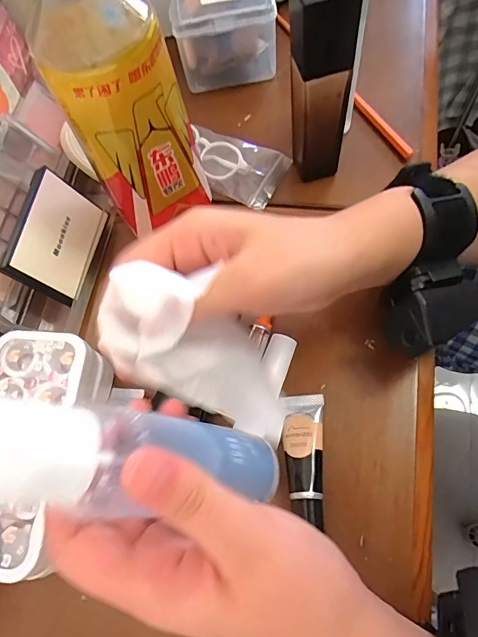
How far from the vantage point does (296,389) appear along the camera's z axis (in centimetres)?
27.1

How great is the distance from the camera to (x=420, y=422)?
263 millimetres

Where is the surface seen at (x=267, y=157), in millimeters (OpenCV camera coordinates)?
(23, -127, 344)

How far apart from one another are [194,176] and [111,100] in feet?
0.28

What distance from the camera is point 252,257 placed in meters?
0.18

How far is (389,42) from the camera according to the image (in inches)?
15.41

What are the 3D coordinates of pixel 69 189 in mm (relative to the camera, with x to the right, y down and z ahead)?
(-122, -93, 309)

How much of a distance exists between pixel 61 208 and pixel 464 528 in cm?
69.5

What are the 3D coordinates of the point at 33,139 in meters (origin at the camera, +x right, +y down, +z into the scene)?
(-0.154, -0.133, 0.322)

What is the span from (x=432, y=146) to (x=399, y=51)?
104mm

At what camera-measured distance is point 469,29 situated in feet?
2.30

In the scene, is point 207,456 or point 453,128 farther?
point 453,128

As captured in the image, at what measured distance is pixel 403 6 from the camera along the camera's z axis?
1.352 ft

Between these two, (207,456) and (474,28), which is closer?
(207,456)

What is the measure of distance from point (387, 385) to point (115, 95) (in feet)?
0.74

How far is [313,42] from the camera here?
9.69 inches

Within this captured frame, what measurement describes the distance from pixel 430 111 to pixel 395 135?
5.9cm

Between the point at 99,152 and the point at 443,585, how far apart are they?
2.535 feet

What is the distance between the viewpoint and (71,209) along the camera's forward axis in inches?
12.14

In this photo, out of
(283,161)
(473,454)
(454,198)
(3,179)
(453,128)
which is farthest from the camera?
(453,128)

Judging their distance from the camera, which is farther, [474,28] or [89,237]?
[474,28]

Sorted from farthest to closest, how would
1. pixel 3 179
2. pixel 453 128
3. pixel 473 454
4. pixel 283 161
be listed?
1. pixel 453 128
2. pixel 473 454
3. pixel 283 161
4. pixel 3 179

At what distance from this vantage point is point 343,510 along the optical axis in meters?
0.24
